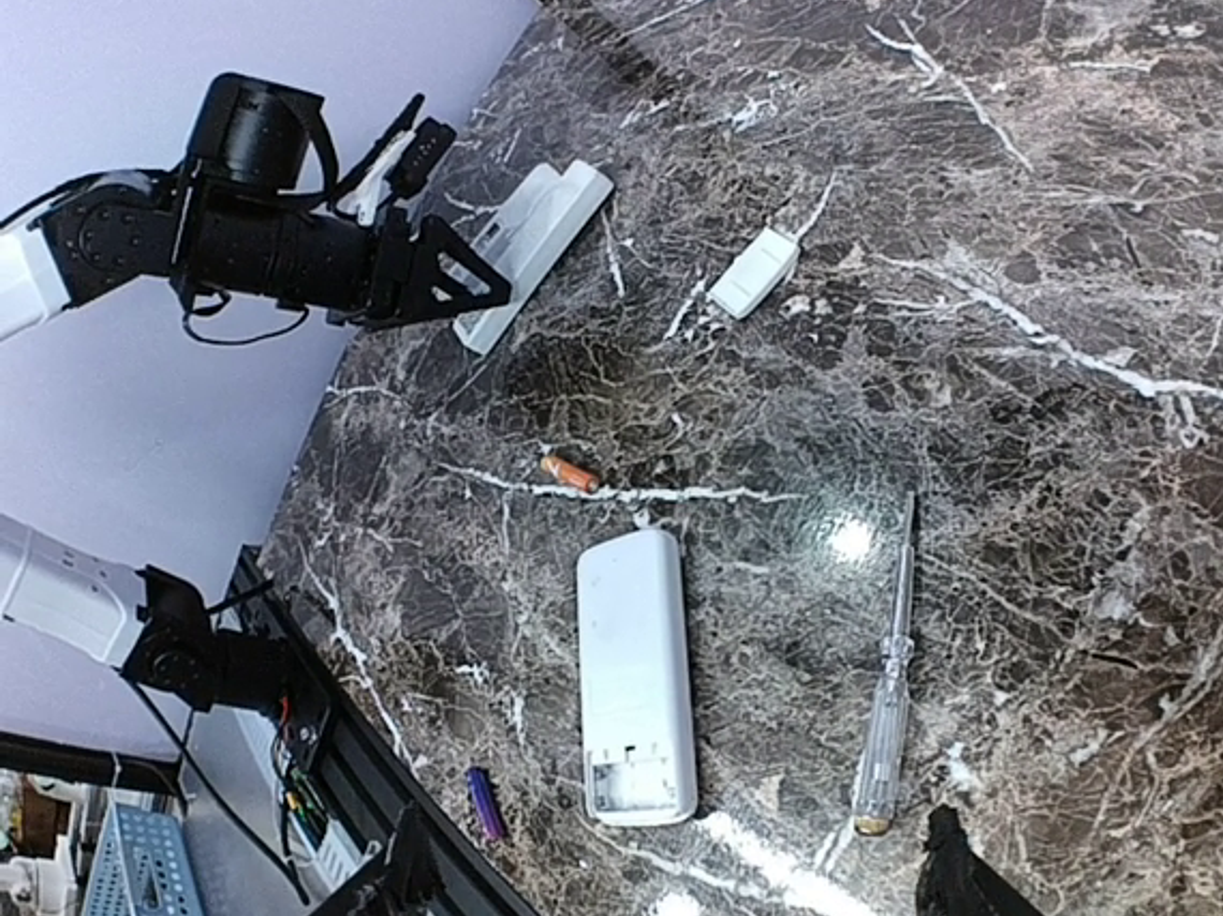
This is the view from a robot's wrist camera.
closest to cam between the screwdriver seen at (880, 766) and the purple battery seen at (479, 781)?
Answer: the screwdriver
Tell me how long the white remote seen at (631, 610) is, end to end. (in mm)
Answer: 130 millimetres
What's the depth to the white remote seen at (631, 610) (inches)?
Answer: 12.9 inches
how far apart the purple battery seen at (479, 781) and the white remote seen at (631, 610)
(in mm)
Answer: 141 millimetres
